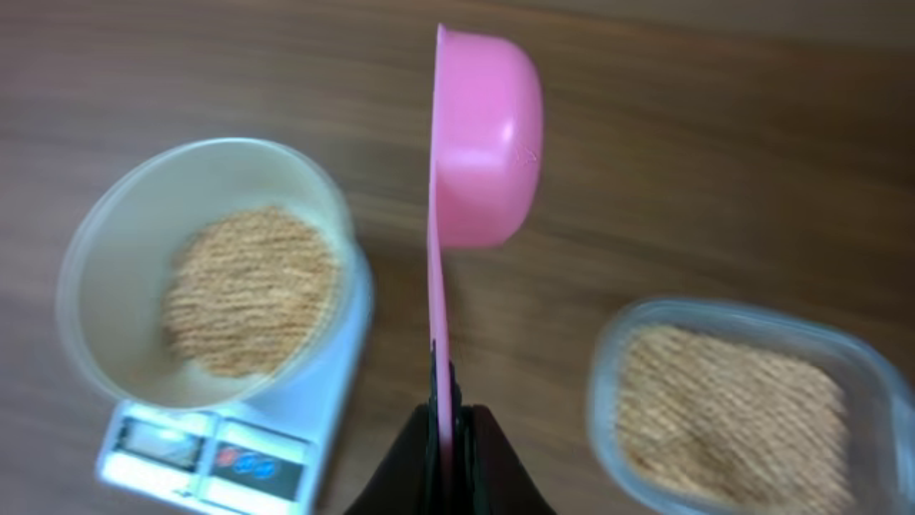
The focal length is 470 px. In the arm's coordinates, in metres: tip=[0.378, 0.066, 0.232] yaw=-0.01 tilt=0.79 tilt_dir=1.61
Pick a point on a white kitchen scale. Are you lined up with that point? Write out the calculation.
White kitchen scale: pixel (233, 458)
Spot straight below the gripper: (468, 429)
Error right in the image ≈ -0.158 m
Error up in the image ≈ -0.022 m
Image right, in the arm's axes = (cos(yaw), sin(yaw)) = (cos(-0.01), sin(-0.01)) = (1.000, -0.010)
Image up, in the arm's axes = (-sin(yaw), cos(yaw)) = (0.010, 1.000)
Move = error right * image right + error up * image up = -0.158 * (1.000, -0.010) + (-0.022) * (0.010, 1.000) = (-0.158, -0.020) m
Target = tip + move = (0.378, 0.066) + (-0.158, -0.020) = (0.220, 0.046) m
Length of the move = sqrt((-0.158)^2 + (-0.020)^2) = 0.159 m
Lined up (within 0.02 m)? 0.159 >= 0.02, so no
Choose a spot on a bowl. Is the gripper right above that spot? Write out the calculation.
Bowl: pixel (831, 349)
Spot straight below the gripper: (468, 429)
Error right in the image ≈ 0.210 m
Error up in the image ≈ 0.044 m
Image right, in the arm's axes = (cos(yaw), sin(yaw)) = (cos(-0.01), sin(-0.01)) = (1.000, -0.010)
Image up, in the arm's axes = (-sin(yaw), cos(yaw)) = (0.010, 1.000)
Move = error right * image right + error up * image up = 0.210 * (1.000, -0.010) + 0.044 * (0.010, 1.000) = (0.210, 0.042) m
Target = tip + move = (0.378, 0.066) + (0.210, 0.042) = (0.588, 0.108) m
Length of the move = sqrt(0.210^2 + 0.042^2) = 0.214 m
Lined up (within 0.02 m)? 0.214 >= 0.02, so no
